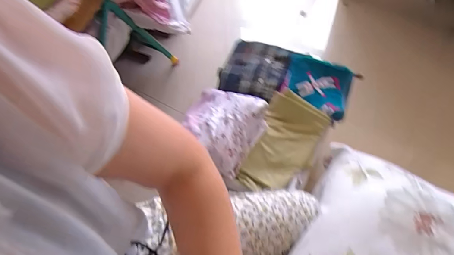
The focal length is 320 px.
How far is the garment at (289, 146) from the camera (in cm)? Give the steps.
Endpoints: (304, 100), (253, 190)
True size: about 26.5 cm
Size in pixels = sqrt((304 - 253)^2 + (190 - 100)^2) = 103 px
Depth = focal length * true size / size in pixels = 320 * 26.5 / 103 = 82.3 cm
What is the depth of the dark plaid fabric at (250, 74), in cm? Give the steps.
Endpoints: (219, 68), (282, 83)
True size: about 19.5 cm
Size in pixels = sqrt((282 - 219)^2 + (83 - 68)^2) = 65 px
Depth = focal length * true size / size in pixels = 320 * 19.5 / 65 = 96.0 cm
